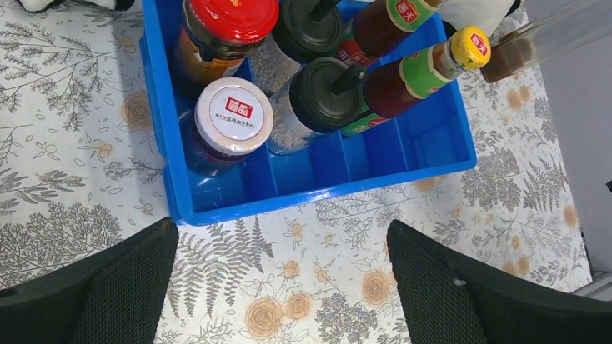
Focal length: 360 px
Before I do anything, I need to know how wide the white-lidded jar located at (x=233, y=117) is.
5.7 cm

Can you tell me which is farther away, the white-lidded jar located at (x=233, y=117) or the blue plastic tray?
the blue plastic tray

Give the 3D distance separating the red-lidded jar located at (x=231, y=4) and the blue plastic tray located at (x=418, y=147).
32.9 cm

